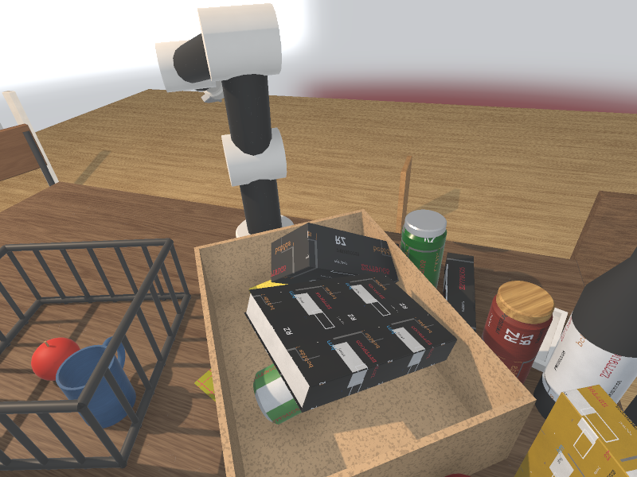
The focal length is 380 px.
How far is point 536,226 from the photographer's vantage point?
7.759ft

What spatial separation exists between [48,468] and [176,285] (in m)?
0.33

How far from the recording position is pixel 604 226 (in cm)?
141.3

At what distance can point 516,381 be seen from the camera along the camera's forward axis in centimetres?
39.1

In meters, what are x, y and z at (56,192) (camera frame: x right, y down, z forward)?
(-0.734, -0.128, 1.062)

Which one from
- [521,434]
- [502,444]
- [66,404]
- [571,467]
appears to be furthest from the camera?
[521,434]

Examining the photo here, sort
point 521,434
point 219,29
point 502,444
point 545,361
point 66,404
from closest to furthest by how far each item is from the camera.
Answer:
point 66,404 → point 502,444 → point 521,434 → point 219,29 → point 545,361

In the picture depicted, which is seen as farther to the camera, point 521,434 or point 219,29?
point 219,29

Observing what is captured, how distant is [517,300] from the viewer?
449 millimetres

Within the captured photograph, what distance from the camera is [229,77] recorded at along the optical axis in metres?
0.56

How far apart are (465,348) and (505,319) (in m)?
0.06

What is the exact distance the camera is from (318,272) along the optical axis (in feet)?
1.73

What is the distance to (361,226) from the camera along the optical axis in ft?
2.28

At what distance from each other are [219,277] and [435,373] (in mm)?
376

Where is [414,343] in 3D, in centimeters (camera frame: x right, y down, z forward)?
(10.6, 11.6, 41.9)

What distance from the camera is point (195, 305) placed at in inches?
26.49

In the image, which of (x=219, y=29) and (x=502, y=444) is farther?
(x=219, y=29)

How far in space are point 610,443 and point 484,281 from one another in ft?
1.39

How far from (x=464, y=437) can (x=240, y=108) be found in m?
0.53

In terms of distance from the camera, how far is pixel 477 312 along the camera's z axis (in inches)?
24.79

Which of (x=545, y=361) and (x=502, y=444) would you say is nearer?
(x=502, y=444)

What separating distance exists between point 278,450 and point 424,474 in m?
0.17

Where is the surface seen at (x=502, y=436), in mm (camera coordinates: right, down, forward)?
(194, 209, 399)
